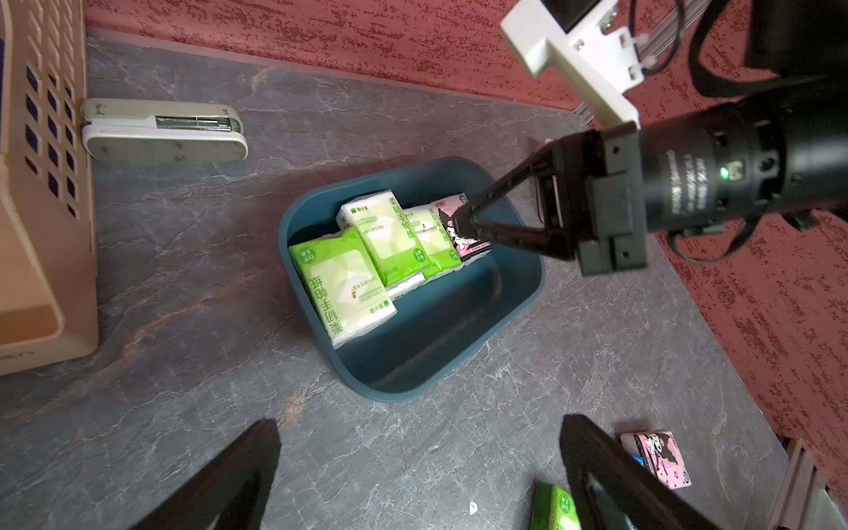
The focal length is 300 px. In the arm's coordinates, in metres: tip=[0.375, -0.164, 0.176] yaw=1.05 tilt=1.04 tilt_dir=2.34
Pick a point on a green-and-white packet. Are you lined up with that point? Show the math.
Green-and-white packet: pixel (422, 216)
Going straight down, the gripper lands at: (326, 437)
Error right in the image ≈ 0.064 m
Error up in the image ≈ 0.191 m
Image right, in the arm's axes = (cos(yaw), sin(yaw)) = (cos(1.05), sin(1.05)) = (0.498, 0.867)
Image up, in the arm's axes = (-sin(yaw), cos(yaw)) = (-0.867, 0.498)
Move = error right × image right + error up × image up = 0.064 × (0.498, 0.867) + 0.191 × (-0.867, 0.498) = (-0.134, 0.151) m
New position = tip + move = (0.375, -0.164) + (-0.134, 0.151) = (0.241, -0.013) m
Length of the move = √((-0.134)² + 0.151²) = 0.202 m
Lined up (within 0.02 m)? 0.202 ≥ 0.02, so no
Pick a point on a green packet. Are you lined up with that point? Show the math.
Green packet: pixel (351, 302)
Going straight down, the gripper lands at: (326, 437)
Error right in the image ≈ -0.005 m (measured parallel to the ground, though from here the point appears right of the landing spot)
Error up in the image ≈ 0.078 m
Image right, in the arm's axes = (cos(yaw), sin(yaw)) = (cos(1.05), sin(1.05)) = (0.498, 0.867)
Image up, in the arm's axes = (-sin(yaw), cos(yaw)) = (-0.867, 0.498)
Move = error right × image right + error up × image up = -0.005 × (0.498, 0.867) + 0.078 × (-0.867, 0.498) = (-0.070, 0.035) m
New position = tip + move = (0.375, -0.164) + (-0.070, 0.035) = (0.305, -0.129) m
Length of the move = √((-0.070)² + 0.035²) = 0.078 m
Lined up (within 0.02 m)? 0.078 ≥ 0.02, so no
